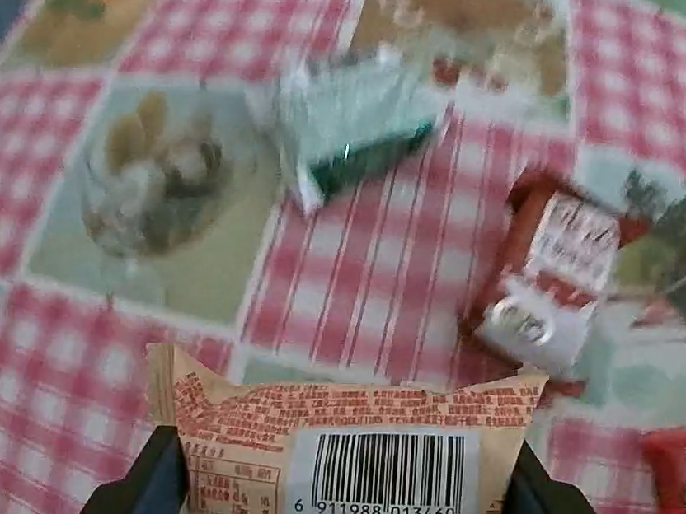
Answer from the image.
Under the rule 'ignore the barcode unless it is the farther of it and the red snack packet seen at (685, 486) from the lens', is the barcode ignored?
Yes.
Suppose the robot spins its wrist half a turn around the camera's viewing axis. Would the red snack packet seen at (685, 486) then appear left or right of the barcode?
Left.
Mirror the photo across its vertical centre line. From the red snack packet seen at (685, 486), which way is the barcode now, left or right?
Right.
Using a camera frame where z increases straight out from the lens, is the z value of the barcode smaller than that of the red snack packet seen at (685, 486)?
Yes.
